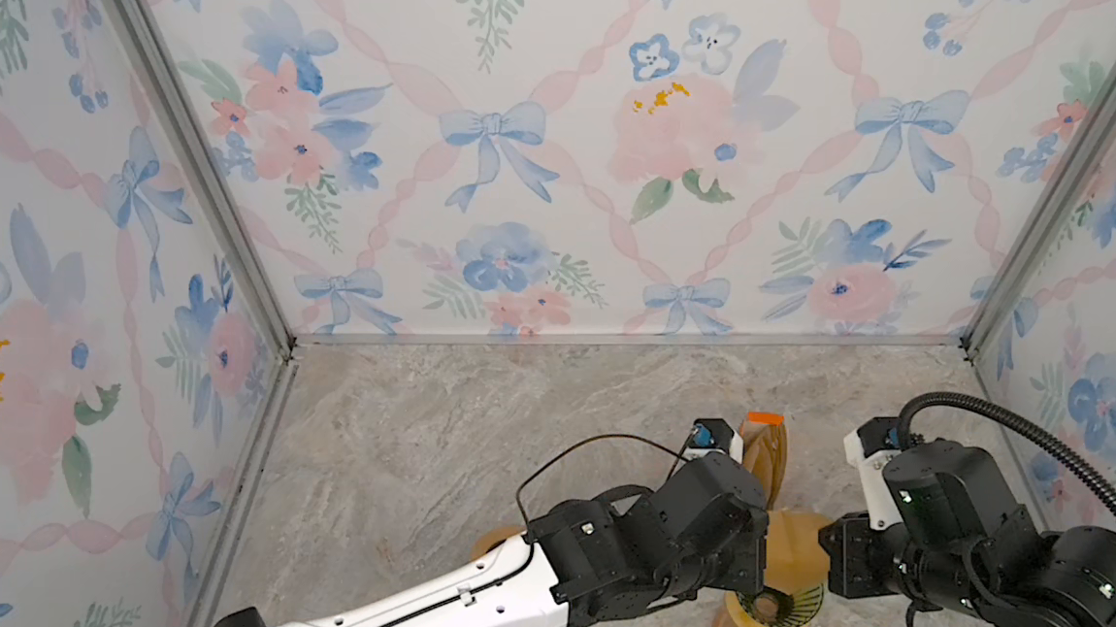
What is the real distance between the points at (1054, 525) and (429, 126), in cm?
107.1
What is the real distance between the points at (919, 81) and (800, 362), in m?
0.46
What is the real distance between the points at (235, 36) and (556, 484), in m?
0.71
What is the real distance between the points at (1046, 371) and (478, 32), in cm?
95.5
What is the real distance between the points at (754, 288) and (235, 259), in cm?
82.5
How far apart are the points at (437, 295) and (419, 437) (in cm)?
26.0
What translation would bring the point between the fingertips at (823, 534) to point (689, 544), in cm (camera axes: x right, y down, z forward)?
-15.3, -2.1, -17.0
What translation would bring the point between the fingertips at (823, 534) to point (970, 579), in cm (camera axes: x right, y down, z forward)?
2.1, -0.8, -23.0
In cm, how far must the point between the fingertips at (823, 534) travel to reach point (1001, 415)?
26.2
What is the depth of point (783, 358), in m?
1.23
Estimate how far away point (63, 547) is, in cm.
74.4
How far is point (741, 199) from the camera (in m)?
1.09
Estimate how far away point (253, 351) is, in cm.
120.7
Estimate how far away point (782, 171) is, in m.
1.05
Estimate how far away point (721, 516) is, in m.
0.52
